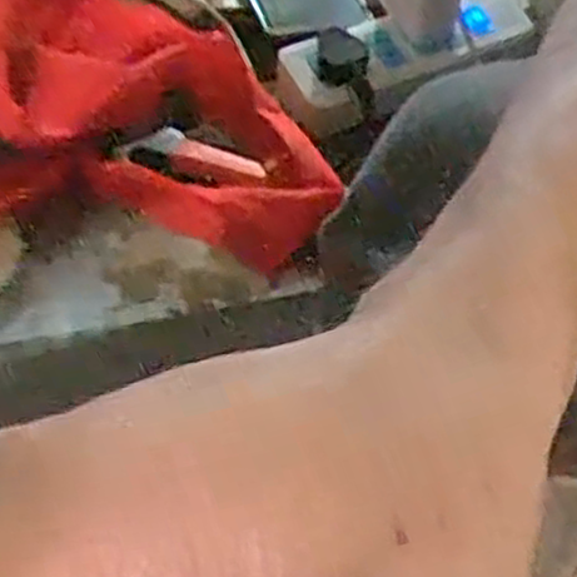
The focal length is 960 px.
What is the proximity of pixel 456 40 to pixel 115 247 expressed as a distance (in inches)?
10.96

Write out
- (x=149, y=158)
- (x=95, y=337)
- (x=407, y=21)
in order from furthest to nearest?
(x=407, y=21), (x=149, y=158), (x=95, y=337)

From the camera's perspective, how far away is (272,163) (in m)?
0.561

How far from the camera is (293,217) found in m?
0.523

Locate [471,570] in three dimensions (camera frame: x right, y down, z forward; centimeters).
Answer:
(2.5, 3.9, 13.0)

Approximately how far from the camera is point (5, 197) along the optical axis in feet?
1.693

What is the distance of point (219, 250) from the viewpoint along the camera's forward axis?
531mm

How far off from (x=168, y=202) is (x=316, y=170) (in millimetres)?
85

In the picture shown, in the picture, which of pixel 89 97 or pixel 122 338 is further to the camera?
pixel 89 97

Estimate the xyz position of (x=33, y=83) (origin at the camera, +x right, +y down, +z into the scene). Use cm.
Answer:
(-14.9, -12.0, 57.6)

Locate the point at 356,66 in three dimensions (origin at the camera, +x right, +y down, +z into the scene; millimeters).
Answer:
(44, -142, 626)

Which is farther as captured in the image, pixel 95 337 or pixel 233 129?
pixel 233 129

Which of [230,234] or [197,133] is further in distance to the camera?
[197,133]

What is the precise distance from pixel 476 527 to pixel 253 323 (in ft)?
1.285

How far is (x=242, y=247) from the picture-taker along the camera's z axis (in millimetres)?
528

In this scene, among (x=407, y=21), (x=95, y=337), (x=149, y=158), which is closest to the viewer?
(x=95, y=337)

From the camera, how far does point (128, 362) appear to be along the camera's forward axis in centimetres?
51.5

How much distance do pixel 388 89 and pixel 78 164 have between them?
8.29 inches

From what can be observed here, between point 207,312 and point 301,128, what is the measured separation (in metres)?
0.160

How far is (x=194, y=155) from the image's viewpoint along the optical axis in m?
0.578

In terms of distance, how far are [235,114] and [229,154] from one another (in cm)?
3.0

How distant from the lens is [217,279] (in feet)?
1.727

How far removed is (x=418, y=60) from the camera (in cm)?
63.5
